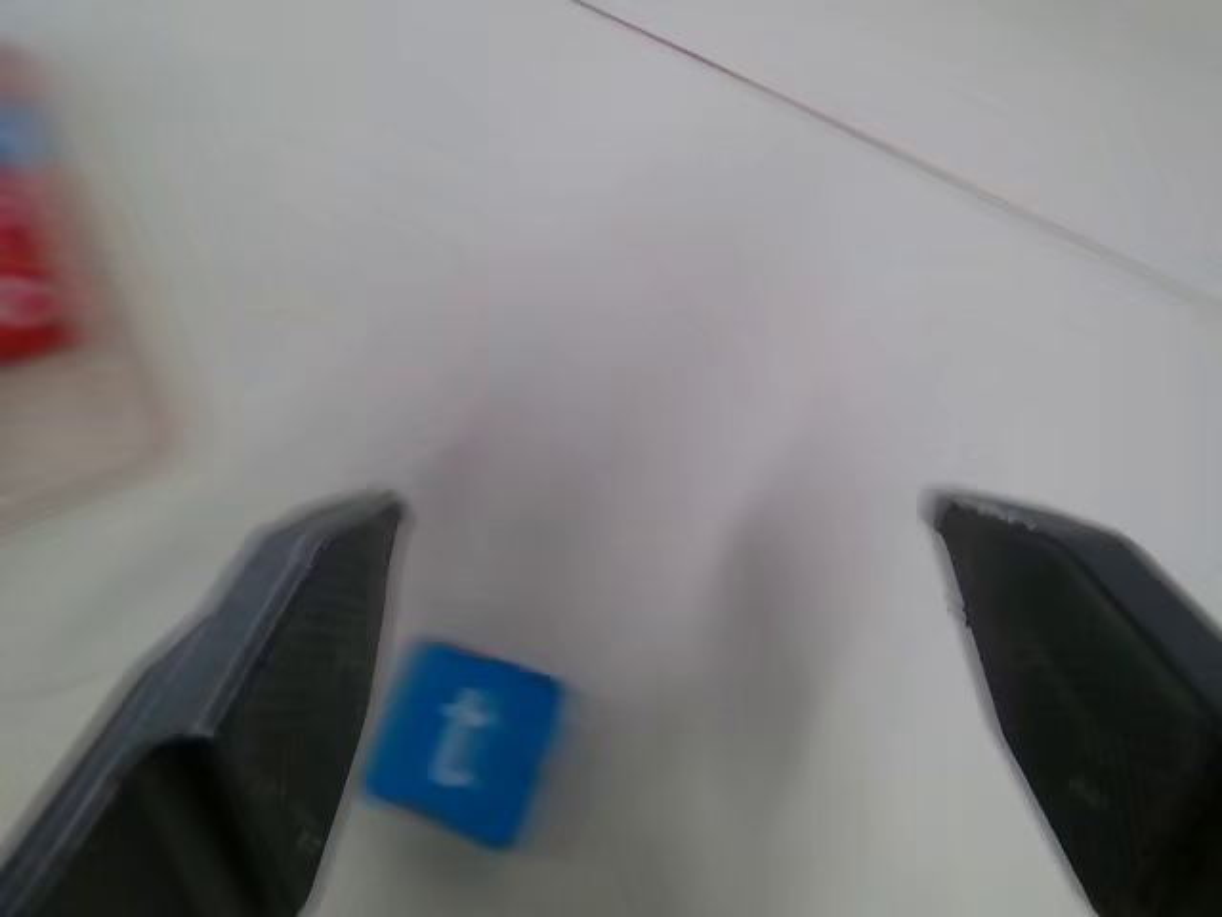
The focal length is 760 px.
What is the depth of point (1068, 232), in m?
0.222
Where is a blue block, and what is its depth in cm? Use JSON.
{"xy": [464, 740], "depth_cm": 12.6}
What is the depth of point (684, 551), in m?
0.161
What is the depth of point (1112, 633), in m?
0.065
